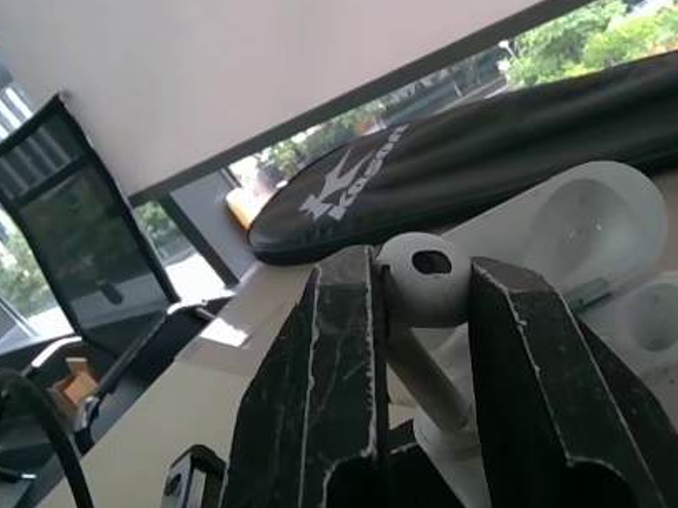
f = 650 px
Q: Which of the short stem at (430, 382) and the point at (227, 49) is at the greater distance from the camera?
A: The point at (227, 49).
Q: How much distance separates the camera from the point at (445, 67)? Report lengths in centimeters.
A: Roughly 86.9 centimeters from the viewpoint.
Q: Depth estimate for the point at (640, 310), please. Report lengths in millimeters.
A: I'd estimate 98 millimeters.
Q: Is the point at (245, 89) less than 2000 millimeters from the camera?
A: Yes
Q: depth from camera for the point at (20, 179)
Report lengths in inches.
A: Depth: 58.1 inches.
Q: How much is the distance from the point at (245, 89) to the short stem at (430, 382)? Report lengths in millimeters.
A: They're about 1040 millimeters apart.
